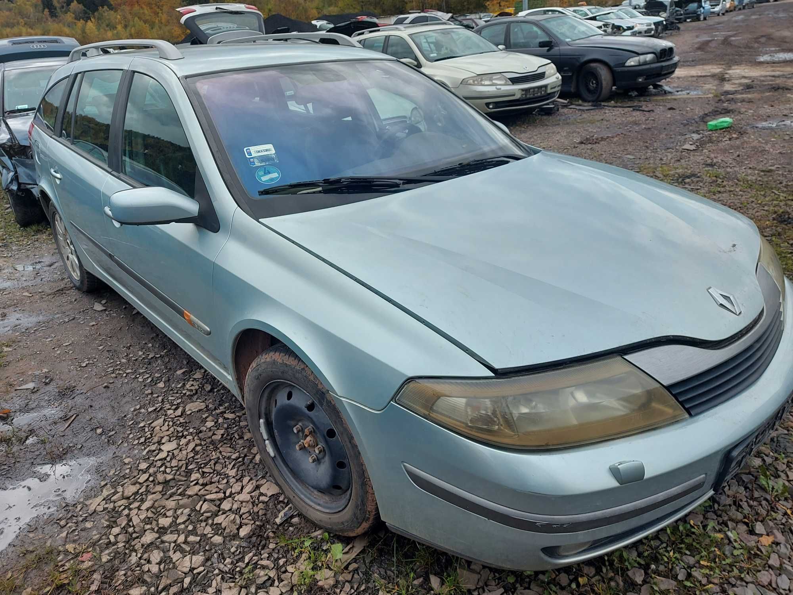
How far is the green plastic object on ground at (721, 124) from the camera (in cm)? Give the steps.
Opposite edges: (706, 126), (733, 122)
True size ~ 33.0 cm
Apparent size = sqrt((733 - 706)**2 + (126 - 122)**2) = 27 px
Focal length ~ 570 px
Distance = focal length * true size / apparent size = 570 * 33.0 / 27 = 696.7 cm
